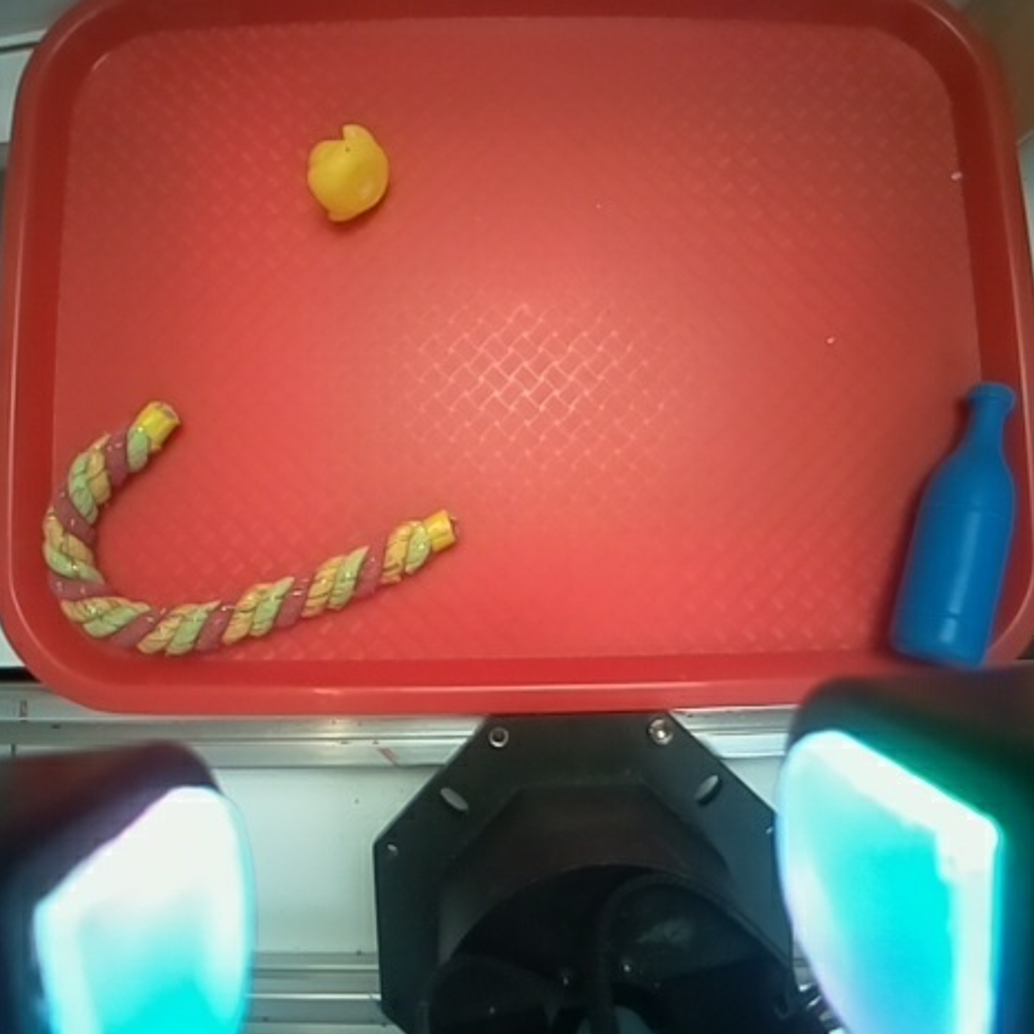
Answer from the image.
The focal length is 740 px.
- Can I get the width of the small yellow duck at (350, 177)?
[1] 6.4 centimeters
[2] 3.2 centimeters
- 2
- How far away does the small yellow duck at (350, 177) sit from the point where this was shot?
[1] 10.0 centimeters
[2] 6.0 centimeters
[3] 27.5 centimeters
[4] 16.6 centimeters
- 3
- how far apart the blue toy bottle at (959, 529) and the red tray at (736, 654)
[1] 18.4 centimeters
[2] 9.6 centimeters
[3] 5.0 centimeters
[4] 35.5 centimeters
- 2
